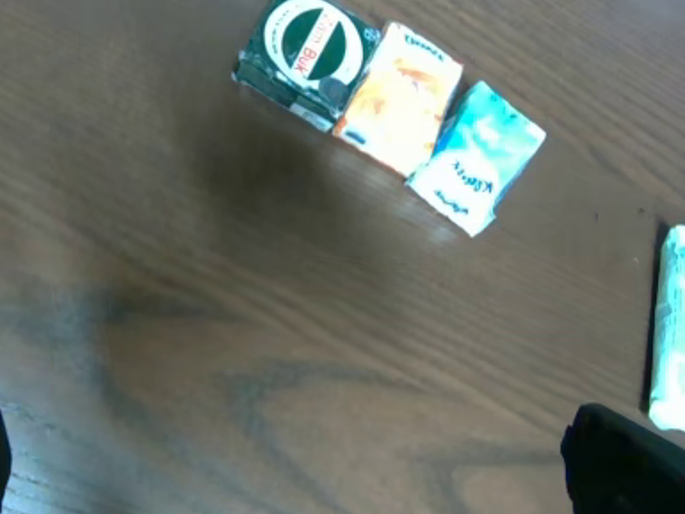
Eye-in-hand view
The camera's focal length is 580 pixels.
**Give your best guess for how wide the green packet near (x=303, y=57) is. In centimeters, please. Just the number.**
6

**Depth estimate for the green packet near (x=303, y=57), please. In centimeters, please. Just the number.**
30

